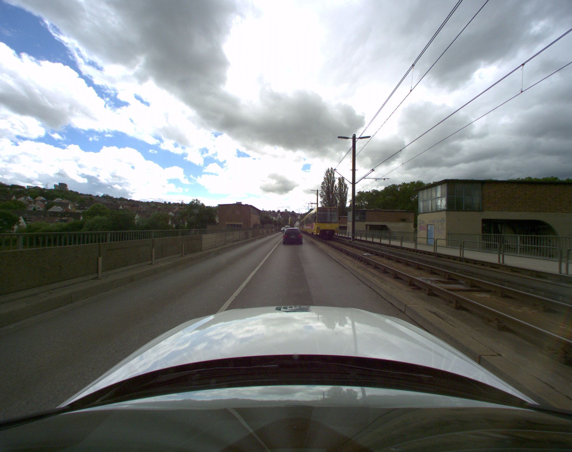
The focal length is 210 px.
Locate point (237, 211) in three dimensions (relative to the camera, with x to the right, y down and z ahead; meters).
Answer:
(-17.92, -4.60, 72.97)

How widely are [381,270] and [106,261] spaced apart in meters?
8.00

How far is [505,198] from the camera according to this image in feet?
56.4

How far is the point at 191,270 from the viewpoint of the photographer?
7851 millimetres

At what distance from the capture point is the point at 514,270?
748 centimetres

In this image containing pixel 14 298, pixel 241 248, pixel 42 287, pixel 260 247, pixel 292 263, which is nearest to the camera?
pixel 14 298

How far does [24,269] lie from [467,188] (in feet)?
77.9

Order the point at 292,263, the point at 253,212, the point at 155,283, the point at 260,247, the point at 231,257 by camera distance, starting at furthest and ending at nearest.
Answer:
the point at 253,212, the point at 260,247, the point at 231,257, the point at 292,263, the point at 155,283

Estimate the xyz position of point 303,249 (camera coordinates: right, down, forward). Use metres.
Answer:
(0.94, 1.69, 14.83)

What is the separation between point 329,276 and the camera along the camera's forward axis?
6.70 meters

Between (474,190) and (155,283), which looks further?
(474,190)

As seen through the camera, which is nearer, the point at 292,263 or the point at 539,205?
the point at 292,263

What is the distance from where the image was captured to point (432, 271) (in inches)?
268

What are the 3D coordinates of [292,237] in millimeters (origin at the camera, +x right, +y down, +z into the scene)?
(219, 1094, 18109)

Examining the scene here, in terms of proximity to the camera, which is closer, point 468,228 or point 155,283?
point 155,283

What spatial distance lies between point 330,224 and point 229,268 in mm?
16861

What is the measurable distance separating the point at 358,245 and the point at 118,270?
42.4ft

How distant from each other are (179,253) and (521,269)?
12.9 meters

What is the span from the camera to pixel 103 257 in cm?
570

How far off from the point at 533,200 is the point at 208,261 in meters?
24.6

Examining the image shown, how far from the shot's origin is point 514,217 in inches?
674

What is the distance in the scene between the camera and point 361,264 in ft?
27.9

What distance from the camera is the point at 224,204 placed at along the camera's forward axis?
239 ft
